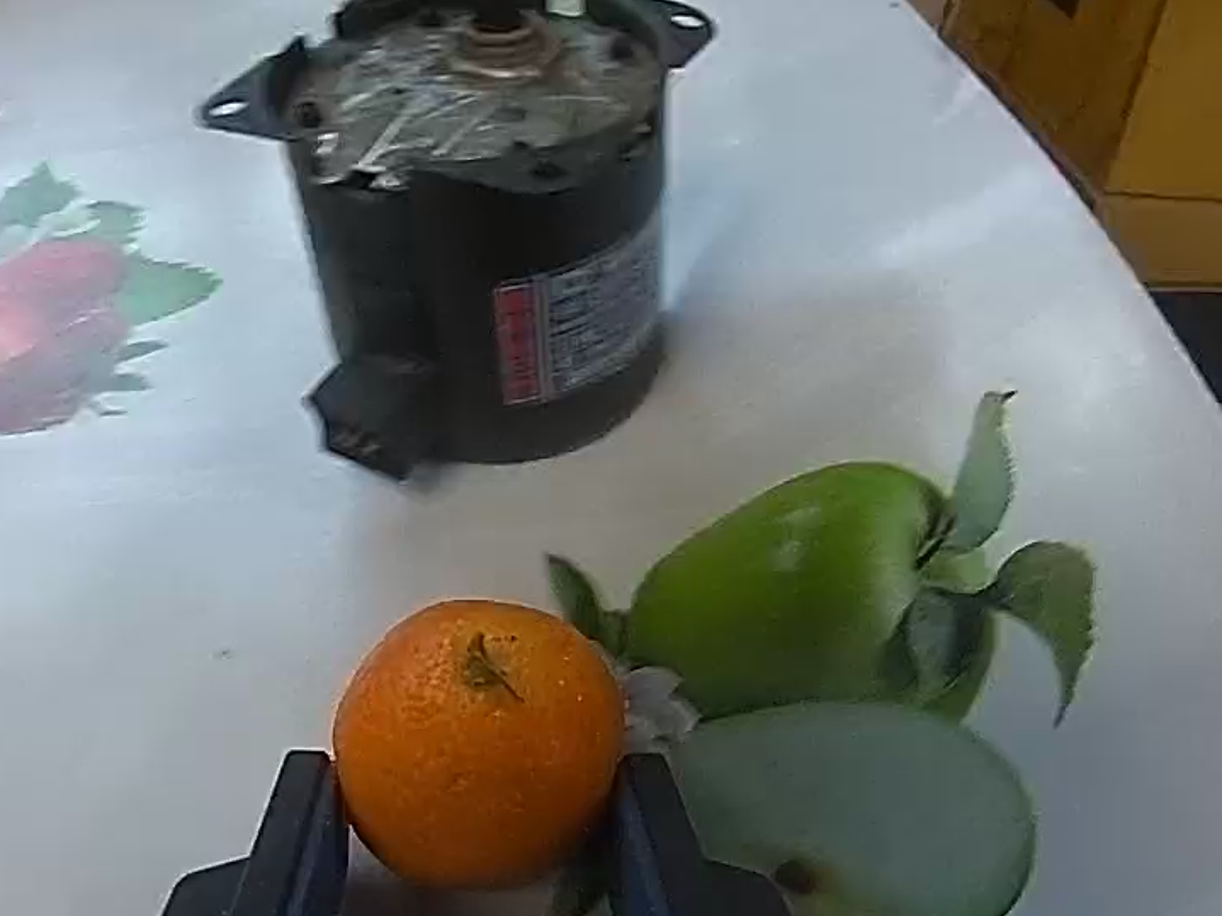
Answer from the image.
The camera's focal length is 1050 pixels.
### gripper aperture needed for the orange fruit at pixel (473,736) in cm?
About 3.3 cm

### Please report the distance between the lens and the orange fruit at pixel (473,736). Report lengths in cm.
About 10.8 cm

